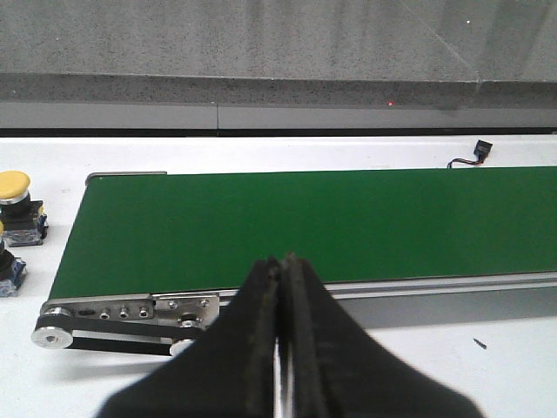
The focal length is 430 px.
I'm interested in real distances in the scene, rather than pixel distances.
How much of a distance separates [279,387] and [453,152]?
59.9cm

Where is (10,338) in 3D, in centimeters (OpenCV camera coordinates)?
(-23.1, 12.7, 36.8)

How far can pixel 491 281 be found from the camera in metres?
0.373

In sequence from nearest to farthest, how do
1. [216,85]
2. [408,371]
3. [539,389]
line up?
1. [408,371]
2. [539,389]
3. [216,85]

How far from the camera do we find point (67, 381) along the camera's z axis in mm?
344

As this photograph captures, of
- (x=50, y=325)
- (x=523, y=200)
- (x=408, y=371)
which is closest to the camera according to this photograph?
(x=408, y=371)

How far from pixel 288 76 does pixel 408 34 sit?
290 millimetres

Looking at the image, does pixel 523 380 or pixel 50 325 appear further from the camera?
pixel 523 380

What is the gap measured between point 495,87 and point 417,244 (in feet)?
1.164

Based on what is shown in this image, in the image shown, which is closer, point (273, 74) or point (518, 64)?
point (273, 74)

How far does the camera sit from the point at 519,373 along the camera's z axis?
376 mm

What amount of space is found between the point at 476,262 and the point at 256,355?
1.184ft

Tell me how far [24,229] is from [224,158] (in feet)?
0.831

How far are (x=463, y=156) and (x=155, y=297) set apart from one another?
492 millimetres

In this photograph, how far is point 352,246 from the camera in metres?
0.385

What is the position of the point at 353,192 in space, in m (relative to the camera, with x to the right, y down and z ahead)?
(0.078, 0.002, 0.444)

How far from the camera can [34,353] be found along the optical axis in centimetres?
35.9

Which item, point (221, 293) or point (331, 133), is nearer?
point (221, 293)

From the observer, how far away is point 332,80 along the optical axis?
1.916 ft

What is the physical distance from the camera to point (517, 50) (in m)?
0.720

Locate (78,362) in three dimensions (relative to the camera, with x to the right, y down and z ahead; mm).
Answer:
(-166, 143, 356)

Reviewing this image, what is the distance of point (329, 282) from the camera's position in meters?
0.354

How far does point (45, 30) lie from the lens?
63.4 centimetres
